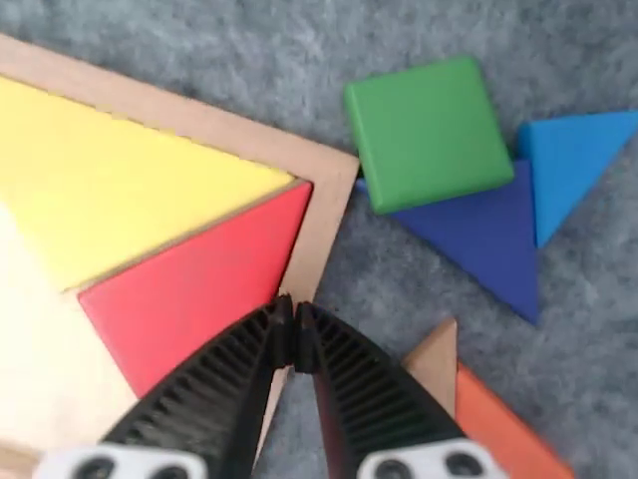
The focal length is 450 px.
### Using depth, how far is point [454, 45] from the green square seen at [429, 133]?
3 centimetres.

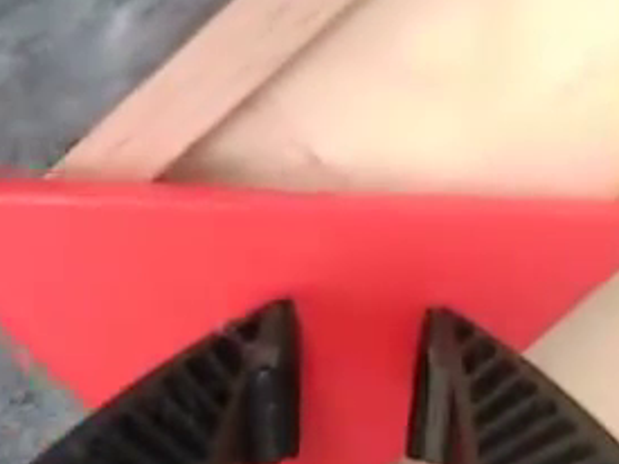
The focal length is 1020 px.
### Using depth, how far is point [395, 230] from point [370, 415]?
3 centimetres.

